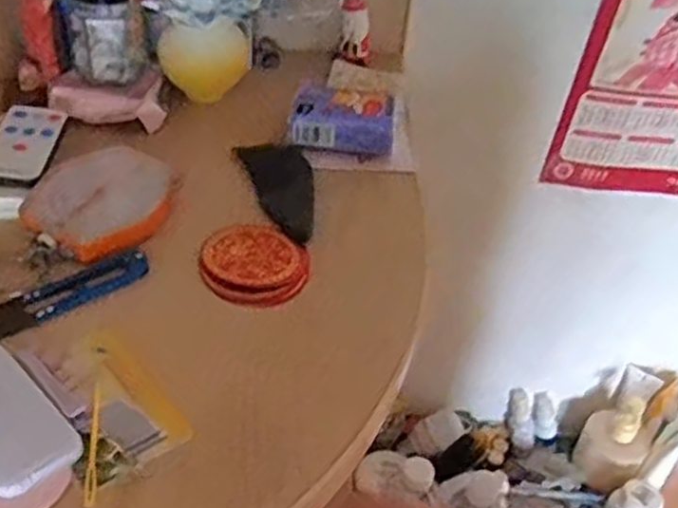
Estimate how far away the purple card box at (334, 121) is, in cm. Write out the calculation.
Edge pixels: (289, 116), (393, 129)
Real span ≈ 7.7 cm
Span in pixels = √((393 − 289)² + (129 − 116)²) = 105 px
Focal length ≈ 740 px
Distance = focal length × real span / span in pixels = 740 × 7.7 / 105 = 54.3 cm
